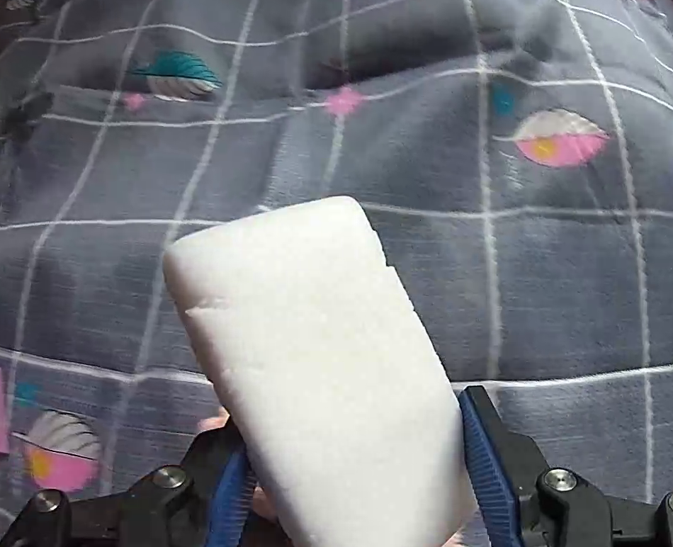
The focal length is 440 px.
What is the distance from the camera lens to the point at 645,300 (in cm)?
22.1

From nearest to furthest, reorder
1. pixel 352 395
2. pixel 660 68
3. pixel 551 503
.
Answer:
pixel 551 503 < pixel 352 395 < pixel 660 68

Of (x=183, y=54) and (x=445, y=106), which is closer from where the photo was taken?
(x=445, y=106)

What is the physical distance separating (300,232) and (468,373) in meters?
0.15

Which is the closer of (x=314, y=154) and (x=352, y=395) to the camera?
(x=352, y=395)

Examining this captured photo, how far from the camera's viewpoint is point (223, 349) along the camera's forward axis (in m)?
0.10

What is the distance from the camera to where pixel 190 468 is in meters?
0.08

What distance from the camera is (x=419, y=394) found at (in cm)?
10.3

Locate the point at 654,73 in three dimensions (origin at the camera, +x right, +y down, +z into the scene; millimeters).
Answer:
(278, -180, 278)

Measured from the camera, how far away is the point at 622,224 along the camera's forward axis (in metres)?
0.23

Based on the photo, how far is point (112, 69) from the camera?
1.066 ft

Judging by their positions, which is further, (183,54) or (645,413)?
(183,54)

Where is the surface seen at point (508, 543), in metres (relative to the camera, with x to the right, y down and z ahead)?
(0.030, 0.049, 0.063)

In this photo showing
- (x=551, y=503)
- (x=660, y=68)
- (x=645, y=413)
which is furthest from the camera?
(x=660, y=68)

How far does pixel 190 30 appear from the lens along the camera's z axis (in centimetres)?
34.6

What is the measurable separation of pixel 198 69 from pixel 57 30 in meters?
0.18

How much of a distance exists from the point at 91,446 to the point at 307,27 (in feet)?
1.22

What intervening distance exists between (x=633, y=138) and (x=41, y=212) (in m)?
0.44

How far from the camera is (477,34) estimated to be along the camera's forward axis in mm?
275

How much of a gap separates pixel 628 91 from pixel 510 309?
20.5cm

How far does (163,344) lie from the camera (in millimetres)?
225

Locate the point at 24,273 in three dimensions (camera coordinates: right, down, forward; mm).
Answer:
(-218, -1, 247)

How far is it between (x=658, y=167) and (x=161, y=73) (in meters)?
0.41
